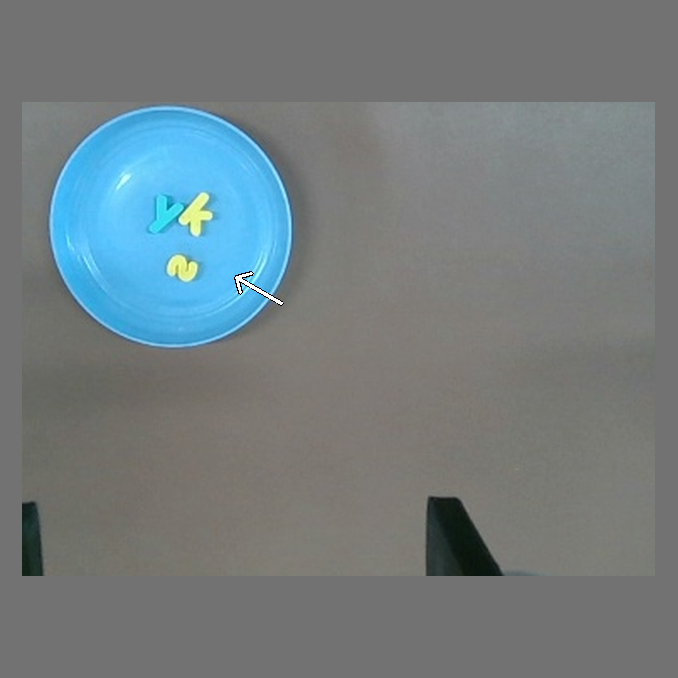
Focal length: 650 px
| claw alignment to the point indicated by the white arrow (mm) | 25 to the left, 18 up |
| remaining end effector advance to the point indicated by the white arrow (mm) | 393 |
